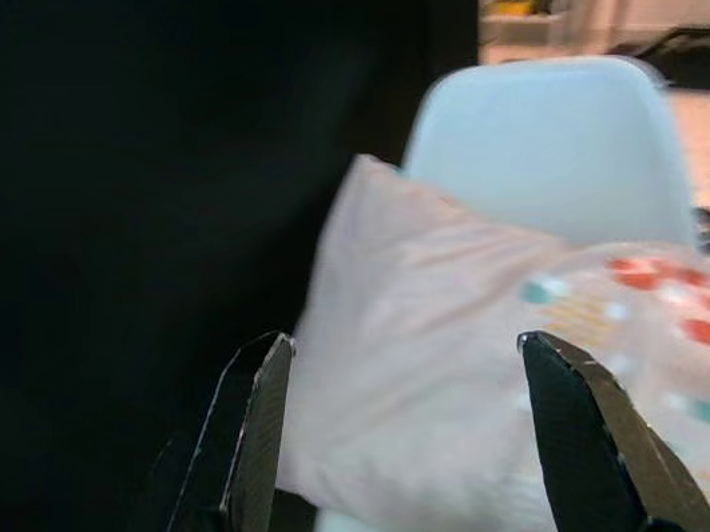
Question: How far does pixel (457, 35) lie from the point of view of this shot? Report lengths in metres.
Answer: About 0.800 metres

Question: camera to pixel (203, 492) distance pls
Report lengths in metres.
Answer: About 0.068 metres

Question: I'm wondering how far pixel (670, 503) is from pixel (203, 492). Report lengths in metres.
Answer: About 0.058 metres

